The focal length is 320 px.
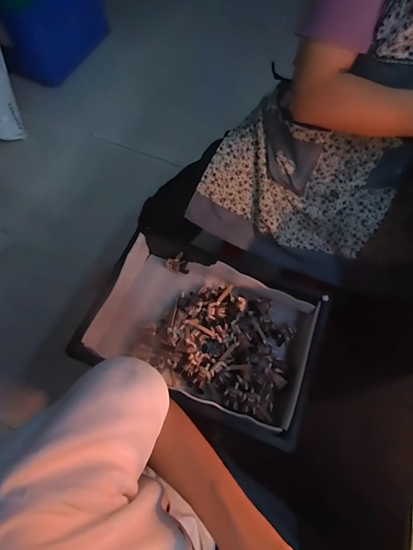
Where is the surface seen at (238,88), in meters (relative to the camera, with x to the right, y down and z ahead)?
(0.226, -1.315, 2.268)

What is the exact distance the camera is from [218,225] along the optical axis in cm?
78.5

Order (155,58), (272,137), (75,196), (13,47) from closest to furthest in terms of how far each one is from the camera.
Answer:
(272,137) → (75,196) → (13,47) → (155,58)

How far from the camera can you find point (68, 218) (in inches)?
53.37

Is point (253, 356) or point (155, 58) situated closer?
point (253, 356)

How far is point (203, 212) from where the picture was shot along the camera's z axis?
0.763 m

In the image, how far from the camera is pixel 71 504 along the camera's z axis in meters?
0.154

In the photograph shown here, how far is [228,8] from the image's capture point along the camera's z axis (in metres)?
2.109

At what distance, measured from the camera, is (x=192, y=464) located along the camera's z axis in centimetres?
28.9

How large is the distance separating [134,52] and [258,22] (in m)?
0.884

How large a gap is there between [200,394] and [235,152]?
1.716ft

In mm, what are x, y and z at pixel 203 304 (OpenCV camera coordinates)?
(-7, 64, 698)

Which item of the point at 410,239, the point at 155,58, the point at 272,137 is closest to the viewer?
the point at 410,239

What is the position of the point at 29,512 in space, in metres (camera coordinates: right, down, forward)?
(-0.076, 0.102, 0.138)

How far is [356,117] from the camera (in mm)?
501

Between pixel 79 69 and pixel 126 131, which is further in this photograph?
pixel 126 131

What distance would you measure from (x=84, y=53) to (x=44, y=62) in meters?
0.262

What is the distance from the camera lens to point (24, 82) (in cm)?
168.1

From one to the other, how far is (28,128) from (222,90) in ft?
4.245

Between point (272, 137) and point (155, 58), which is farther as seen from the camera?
point (155, 58)

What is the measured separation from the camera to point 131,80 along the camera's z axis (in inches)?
80.94

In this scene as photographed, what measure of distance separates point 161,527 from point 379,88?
595 millimetres

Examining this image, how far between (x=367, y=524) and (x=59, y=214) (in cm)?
138.0
